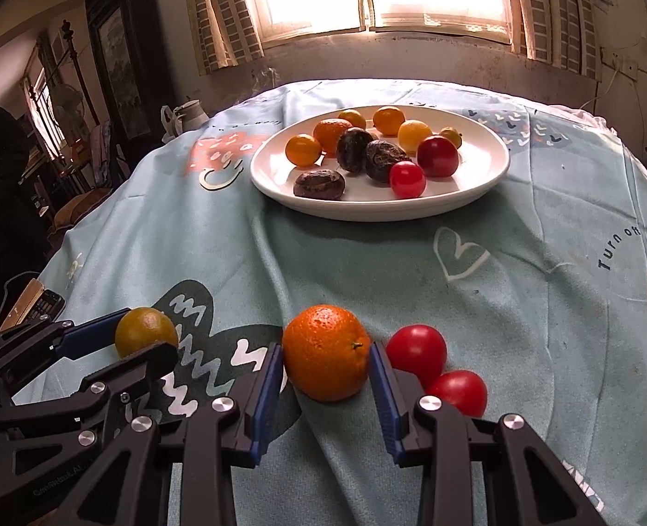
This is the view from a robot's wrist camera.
<question>Which is the closer of the two, the surface at (208, 349) or the surface at (191, 456)?
(a) the surface at (208, 349)
(b) the surface at (191, 456)</question>
<answer>(b)</answer>
<question>Which is the closer of the two, the surface at (398, 426) or the surface at (338, 352)?
(a) the surface at (398, 426)
(b) the surface at (338, 352)</question>
<answer>(a)</answer>
<question>Which is the closer of the two, the surface at (484, 78) or the surface at (126, 152)?
(a) the surface at (126, 152)
(b) the surface at (484, 78)</question>
<answer>(b)</answer>
<question>Please tell me the depth of the surface at (270, 146) as seen from the camera.
(a) 19.2 centimetres
(b) 48.5 centimetres
(c) 77.2 centimetres
(d) 30.5 centimetres</question>
<answer>(d)</answer>
